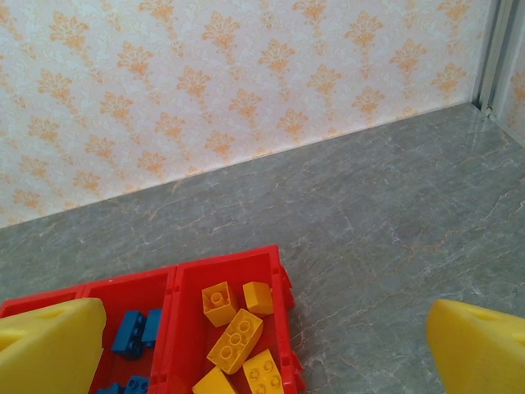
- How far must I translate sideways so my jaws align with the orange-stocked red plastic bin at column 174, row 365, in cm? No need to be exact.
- 9 centimetres left
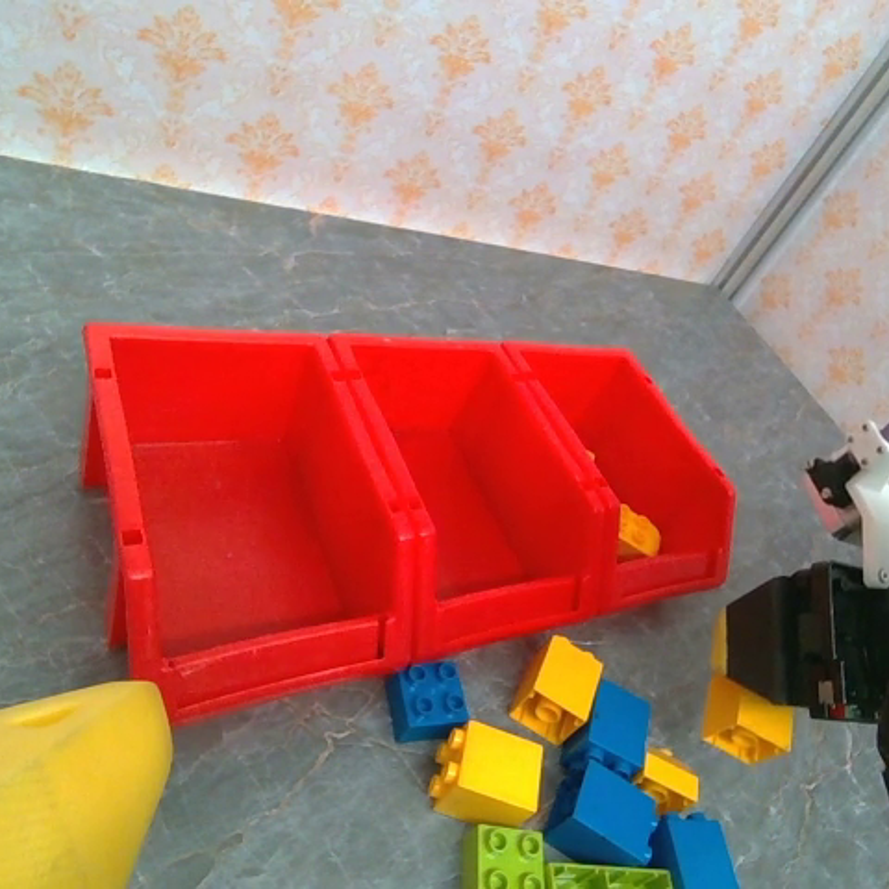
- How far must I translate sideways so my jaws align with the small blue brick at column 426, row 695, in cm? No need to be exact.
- 4 centimetres left
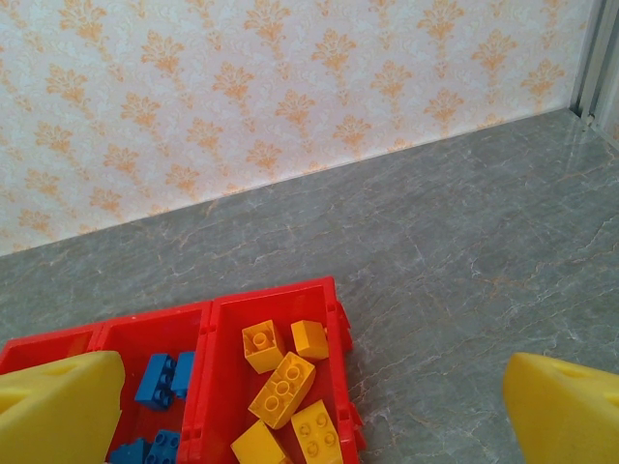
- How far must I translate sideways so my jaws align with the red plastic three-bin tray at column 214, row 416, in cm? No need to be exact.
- 8 centimetres left
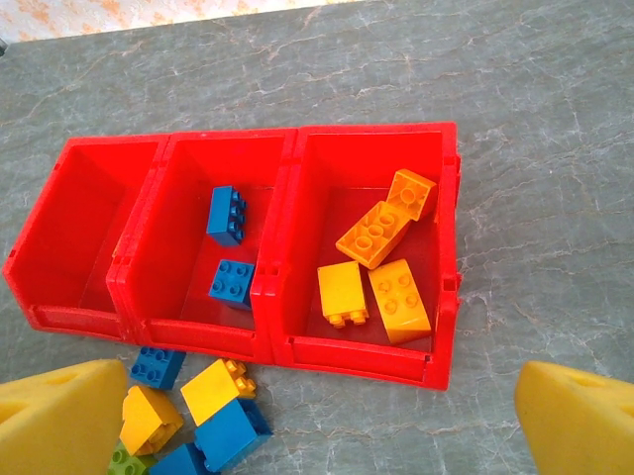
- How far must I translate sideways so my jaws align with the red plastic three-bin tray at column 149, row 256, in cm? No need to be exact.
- 14 centimetres left
